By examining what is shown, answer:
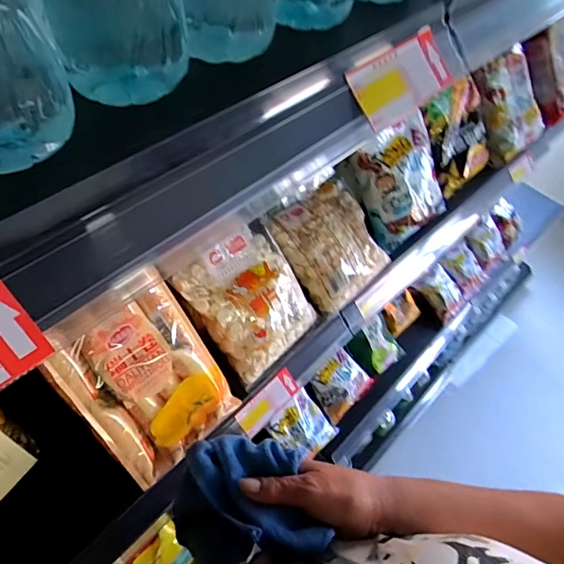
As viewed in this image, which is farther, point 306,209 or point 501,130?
point 501,130

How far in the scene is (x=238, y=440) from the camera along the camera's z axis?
1.269ft

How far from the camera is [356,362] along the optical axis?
1124 mm

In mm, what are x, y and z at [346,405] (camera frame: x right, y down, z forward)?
(164, 313, 1092)

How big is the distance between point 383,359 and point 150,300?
84.9cm

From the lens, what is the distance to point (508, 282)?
159.8 centimetres

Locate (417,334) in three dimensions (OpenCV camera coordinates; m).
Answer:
(0.427, 0.165, 1.355)

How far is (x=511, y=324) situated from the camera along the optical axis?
2387 mm

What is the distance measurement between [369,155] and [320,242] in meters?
0.16

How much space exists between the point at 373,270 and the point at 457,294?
2.678 feet

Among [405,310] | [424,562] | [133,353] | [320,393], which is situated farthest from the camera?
[405,310]

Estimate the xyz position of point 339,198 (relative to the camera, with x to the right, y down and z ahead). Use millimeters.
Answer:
(87, -125, 642)

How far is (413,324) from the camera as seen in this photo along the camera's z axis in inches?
52.40

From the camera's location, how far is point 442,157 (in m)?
0.77

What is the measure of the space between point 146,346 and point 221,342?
0.396 feet

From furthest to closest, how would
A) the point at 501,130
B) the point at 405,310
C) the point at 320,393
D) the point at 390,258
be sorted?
the point at 405,310 > the point at 320,393 > the point at 501,130 > the point at 390,258

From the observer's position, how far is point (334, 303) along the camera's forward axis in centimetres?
60.3

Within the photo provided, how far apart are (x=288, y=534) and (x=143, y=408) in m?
0.19

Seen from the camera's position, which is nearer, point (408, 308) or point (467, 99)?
point (467, 99)

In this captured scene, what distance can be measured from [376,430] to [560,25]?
3.729 feet

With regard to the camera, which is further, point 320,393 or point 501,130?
point 320,393

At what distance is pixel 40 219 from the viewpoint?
163 millimetres

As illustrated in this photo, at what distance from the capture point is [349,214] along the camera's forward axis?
62.8 centimetres
